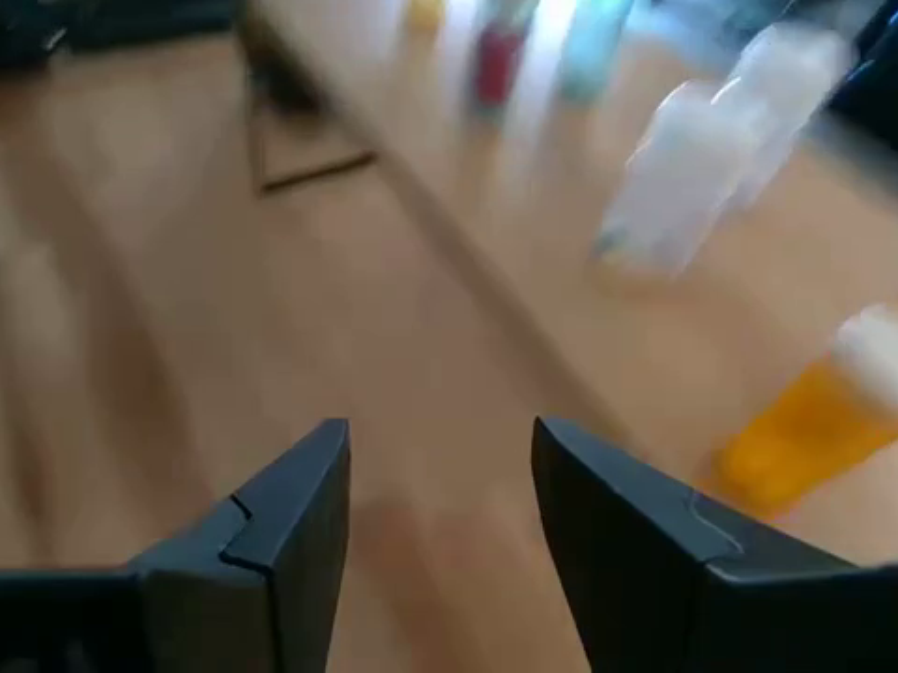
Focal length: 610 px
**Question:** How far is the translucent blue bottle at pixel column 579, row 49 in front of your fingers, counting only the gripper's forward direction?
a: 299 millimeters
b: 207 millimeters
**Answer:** b

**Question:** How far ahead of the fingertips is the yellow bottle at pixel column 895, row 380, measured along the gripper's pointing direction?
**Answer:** 5 millimeters

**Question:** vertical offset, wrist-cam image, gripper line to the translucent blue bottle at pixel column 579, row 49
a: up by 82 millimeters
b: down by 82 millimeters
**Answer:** a

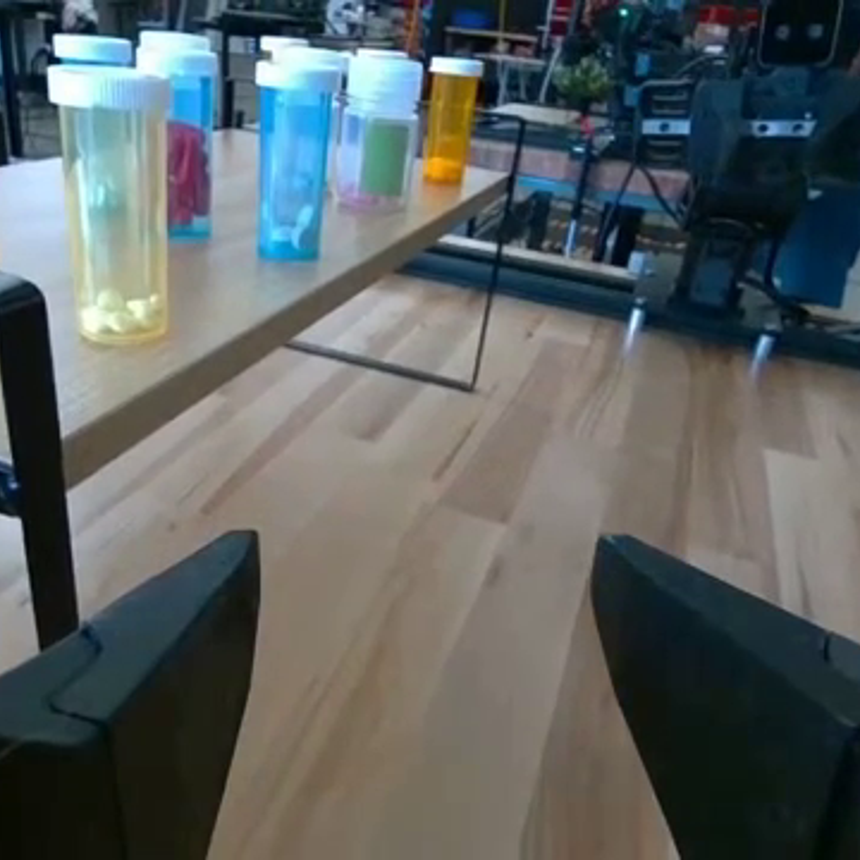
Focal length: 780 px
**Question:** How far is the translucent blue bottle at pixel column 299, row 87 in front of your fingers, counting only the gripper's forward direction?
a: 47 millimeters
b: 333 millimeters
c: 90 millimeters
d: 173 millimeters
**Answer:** d

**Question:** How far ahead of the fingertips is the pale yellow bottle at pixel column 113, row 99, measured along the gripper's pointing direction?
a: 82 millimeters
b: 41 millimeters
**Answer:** a

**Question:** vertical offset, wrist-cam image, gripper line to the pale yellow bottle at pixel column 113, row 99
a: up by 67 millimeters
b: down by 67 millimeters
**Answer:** a

